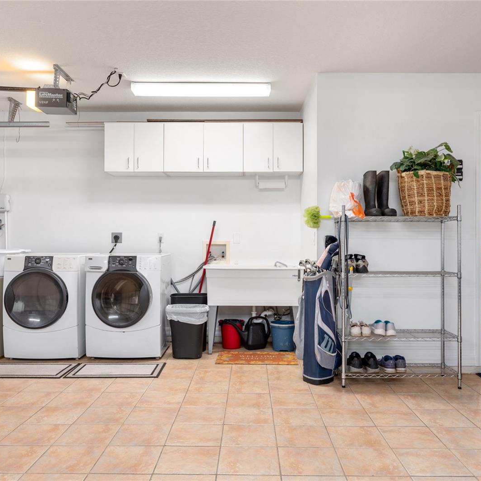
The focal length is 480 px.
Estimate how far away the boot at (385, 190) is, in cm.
377.4
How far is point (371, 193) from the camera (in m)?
3.741
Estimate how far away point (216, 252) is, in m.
5.224
